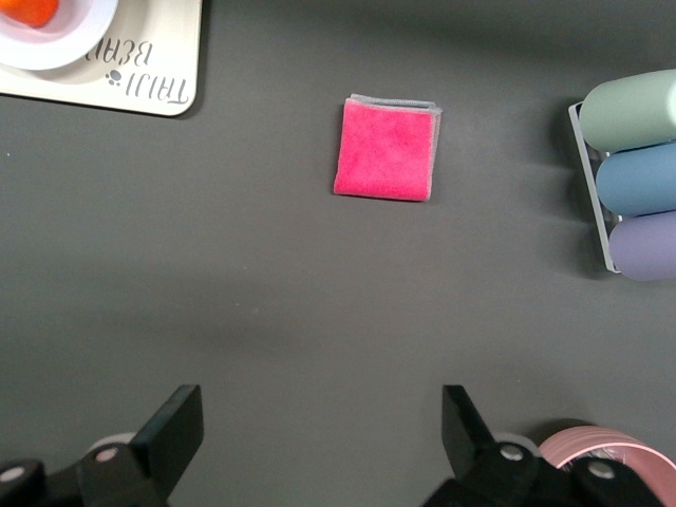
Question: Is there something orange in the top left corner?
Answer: Yes, there is.

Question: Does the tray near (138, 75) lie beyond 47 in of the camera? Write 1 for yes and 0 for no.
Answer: 0

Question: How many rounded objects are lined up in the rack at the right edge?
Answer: Three

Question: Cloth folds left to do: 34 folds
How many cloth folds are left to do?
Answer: There are 34 folds left to do.

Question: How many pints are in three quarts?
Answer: There are six pints in three quarts.

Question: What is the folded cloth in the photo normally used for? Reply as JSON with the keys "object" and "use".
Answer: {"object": "folded cloth", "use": "wiping and cleaning surfaces"}

